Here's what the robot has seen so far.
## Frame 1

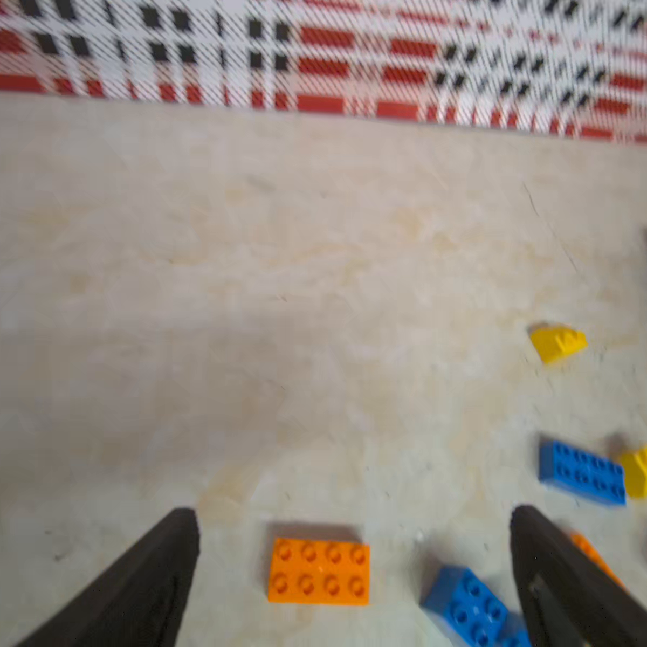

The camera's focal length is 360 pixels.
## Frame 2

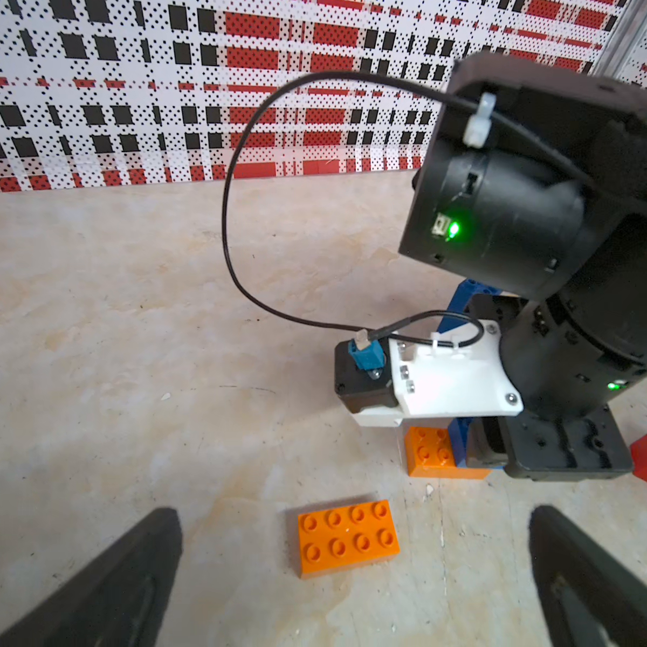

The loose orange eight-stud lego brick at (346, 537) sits 23.3 cm from the camera.
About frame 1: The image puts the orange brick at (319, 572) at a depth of 22.8 cm.
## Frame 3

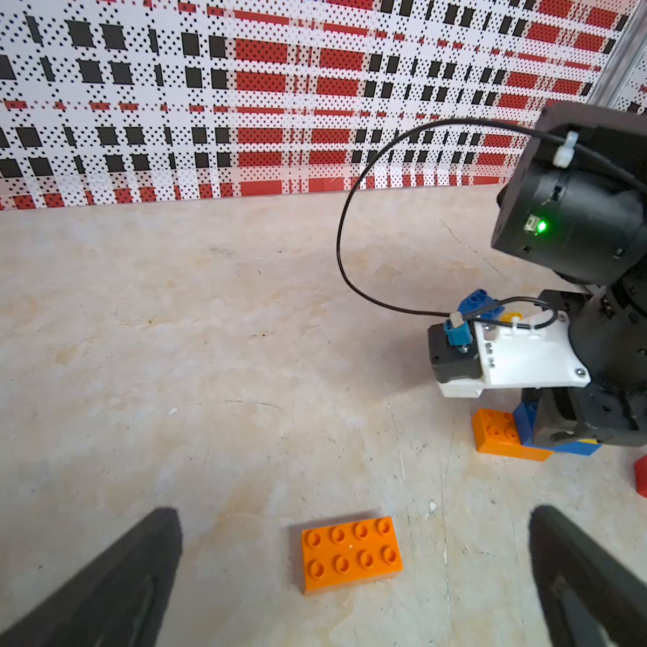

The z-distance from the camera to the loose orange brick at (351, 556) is 23.3 cm.
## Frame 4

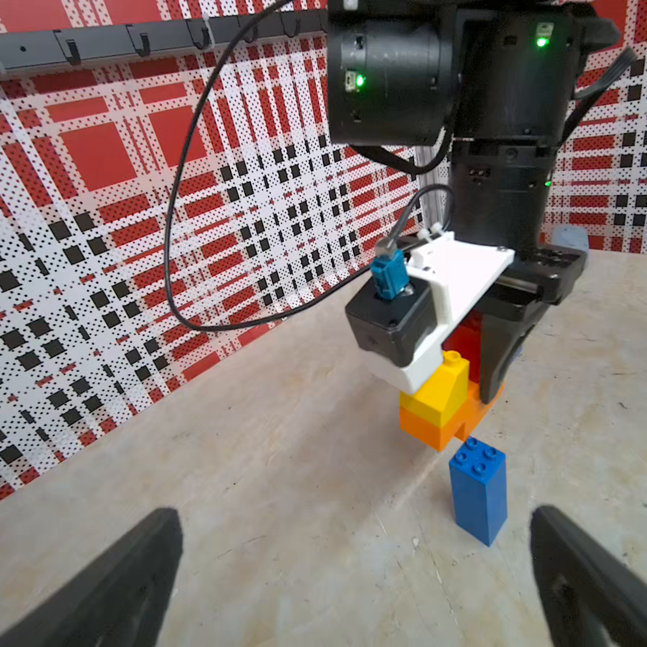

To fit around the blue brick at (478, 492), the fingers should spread 4.2 cm.
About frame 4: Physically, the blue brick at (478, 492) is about 8.6 cm in length.
